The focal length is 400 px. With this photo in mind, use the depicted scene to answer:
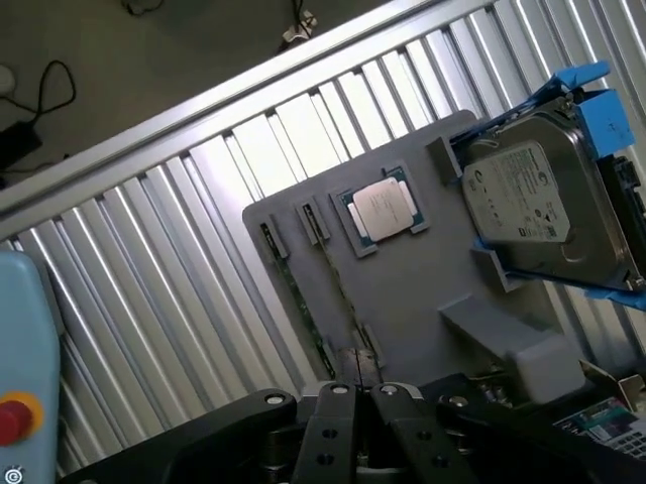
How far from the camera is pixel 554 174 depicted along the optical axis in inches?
7.94

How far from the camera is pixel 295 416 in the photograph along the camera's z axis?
4.08 inches

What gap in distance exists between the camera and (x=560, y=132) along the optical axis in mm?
184

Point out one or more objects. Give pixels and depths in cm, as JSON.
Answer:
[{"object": "silver chip", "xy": [383, 213], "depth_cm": 31.2}, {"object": "grey holder", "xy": [423, 291], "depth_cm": 33.0}]

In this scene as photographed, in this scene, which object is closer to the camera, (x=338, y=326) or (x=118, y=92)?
(x=338, y=326)

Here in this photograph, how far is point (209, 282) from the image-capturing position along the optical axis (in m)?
0.340

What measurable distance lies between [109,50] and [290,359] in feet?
4.240

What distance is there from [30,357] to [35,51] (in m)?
1.336

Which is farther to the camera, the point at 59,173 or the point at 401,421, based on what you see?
the point at 59,173

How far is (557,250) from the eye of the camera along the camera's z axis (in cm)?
22.8

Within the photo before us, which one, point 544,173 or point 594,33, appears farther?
point 594,33

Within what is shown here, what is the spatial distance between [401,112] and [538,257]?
0.526 ft

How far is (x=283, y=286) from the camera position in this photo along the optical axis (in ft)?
1.095

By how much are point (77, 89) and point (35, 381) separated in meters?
1.233

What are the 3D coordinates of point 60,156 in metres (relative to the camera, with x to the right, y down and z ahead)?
(-0.838, -0.288, 1.257)

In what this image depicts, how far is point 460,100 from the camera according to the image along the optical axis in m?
0.330

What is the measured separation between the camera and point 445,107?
330 mm

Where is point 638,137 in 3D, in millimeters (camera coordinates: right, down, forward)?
(272, -94, 338)
